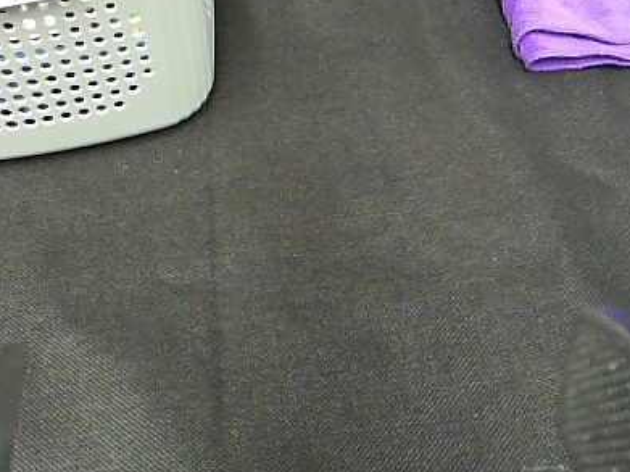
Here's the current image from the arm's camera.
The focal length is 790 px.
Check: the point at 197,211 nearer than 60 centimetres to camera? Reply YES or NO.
YES

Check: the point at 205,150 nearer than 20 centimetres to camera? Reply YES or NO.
NO

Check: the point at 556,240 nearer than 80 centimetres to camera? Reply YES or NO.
YES

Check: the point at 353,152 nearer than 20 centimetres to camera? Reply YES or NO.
NO

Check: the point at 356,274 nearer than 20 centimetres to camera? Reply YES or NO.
NO

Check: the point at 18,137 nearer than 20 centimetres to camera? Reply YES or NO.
NO

